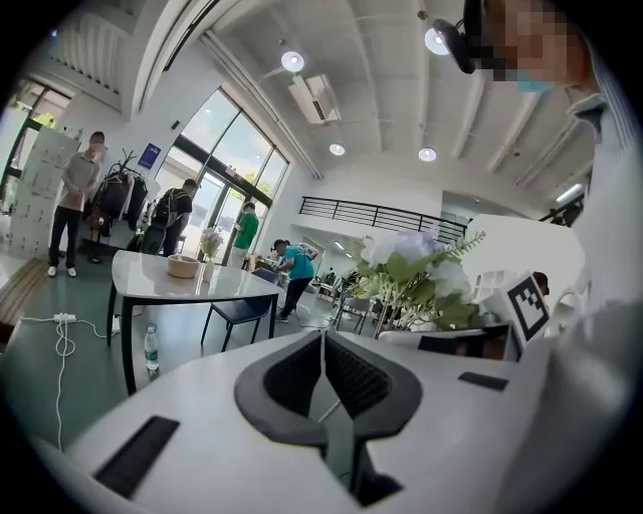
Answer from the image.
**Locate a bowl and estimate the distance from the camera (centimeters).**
[183, 265], 65 cm

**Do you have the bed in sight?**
no

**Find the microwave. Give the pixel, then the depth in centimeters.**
not in this picture

